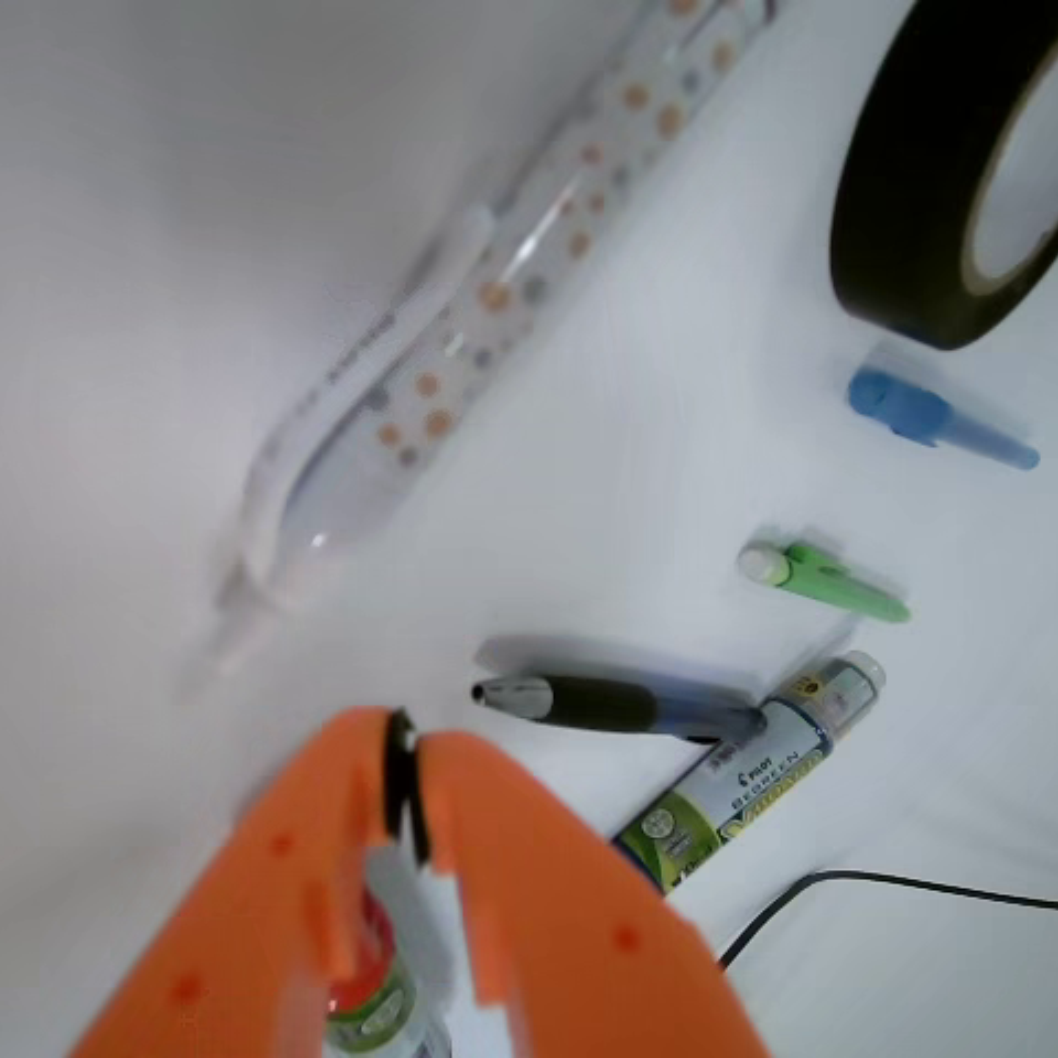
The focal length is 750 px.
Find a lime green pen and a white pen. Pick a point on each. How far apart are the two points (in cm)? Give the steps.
Lime green pen: pixel (803, 571), depth ≈ 17.5 cm
White pen: pixel (338, 463), depth ≈ 7.7 cm
Offset in the image plane ≈ 9.0 cm
Depth offset = 17.5 − 7.7 = 9.8 cm
Total distance = √(offset in the image plane² + depth offset²) = √(9.0² + 9.8²) = 13.3 cm
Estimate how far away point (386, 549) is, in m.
0.096
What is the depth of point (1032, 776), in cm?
58.9
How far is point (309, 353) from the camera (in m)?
0.075
